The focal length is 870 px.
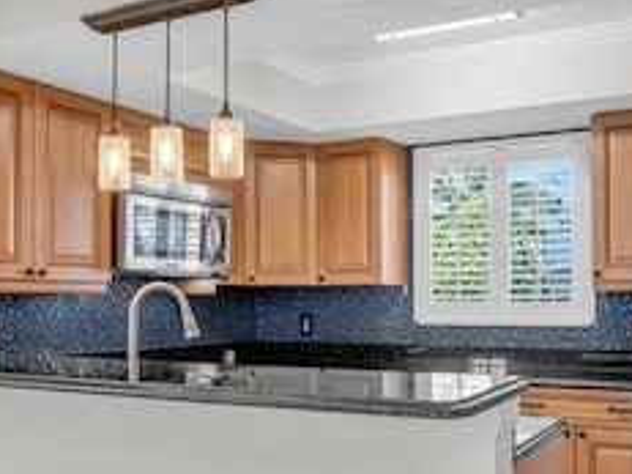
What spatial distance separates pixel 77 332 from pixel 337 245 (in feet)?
4.86

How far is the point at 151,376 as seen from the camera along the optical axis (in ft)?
7.23

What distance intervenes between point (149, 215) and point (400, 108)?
1.38 metres

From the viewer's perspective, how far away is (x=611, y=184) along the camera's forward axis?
410 cm

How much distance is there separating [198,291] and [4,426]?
5.64 ft

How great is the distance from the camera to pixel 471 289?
191 inches

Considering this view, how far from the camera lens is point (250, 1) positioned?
2524 mm

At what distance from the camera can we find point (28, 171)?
11.2 ft

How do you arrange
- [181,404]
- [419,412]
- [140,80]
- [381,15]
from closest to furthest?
[419,412] < [181,404] < [381,15] < [140,80]

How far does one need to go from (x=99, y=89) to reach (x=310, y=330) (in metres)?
2.28

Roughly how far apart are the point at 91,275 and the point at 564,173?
248 cm

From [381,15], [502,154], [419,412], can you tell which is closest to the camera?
[419,412]

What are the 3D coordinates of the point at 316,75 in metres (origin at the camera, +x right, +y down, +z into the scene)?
(0.00, -0.82, 4.56)

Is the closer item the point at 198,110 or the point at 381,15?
the point at 381,15

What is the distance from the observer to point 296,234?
4.83 m

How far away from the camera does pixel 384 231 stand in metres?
4.81

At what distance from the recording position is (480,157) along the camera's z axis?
4.87 metres

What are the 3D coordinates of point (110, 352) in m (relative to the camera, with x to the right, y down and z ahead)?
(-1.04, 0.59, 4.40)

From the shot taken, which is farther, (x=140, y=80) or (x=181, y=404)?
(x=140, y=80)

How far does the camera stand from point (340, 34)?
2.90 m

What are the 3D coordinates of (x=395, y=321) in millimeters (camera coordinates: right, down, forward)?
(466, 505, 5080)

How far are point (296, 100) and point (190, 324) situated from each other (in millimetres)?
2348

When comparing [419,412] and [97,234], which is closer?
[419,412]
